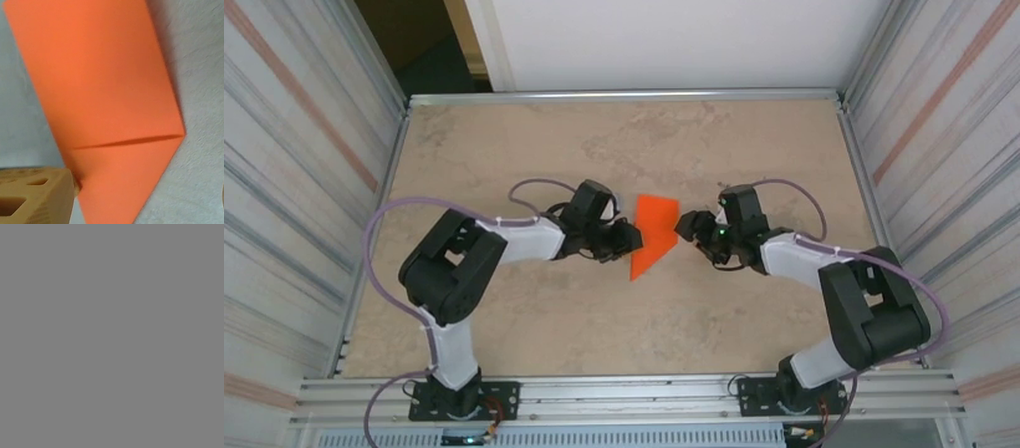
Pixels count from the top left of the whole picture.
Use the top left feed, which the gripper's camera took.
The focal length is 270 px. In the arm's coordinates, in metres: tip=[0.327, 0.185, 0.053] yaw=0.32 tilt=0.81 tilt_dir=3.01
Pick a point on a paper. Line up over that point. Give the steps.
Paper: pixel (94, 79)
Going straight down, the gripper lands at: (210, 148)
Offset right in the image ~ -0.063 m
Offset up in the image ~ 0.028 m
Image right, in the arm's axes = (cos(yaw), sin(yaw)) = (cos(0.32), sin(0.32)) = (0.949, 0.315)
Image up, in the arm's axes = (-sin(yaw), cos(yaw)) = (-0.315, 0.949)
Move = offset right * image right + offset up * image up = -0.063 * (0.949, 0.315) + 0.028 * (-0.315, 0.949) = (-0.069, 0.007) m
Target = tip + move = (0.327, 0.185) + (-0.069, 0.007) = (0.258, 0.192) m
Length of the move = sqrt((-0.069)**2 + 0.007**2) = 0.069 m
Lined up before the move (within 0.02 m)? 0.069 >= 0.02, so no
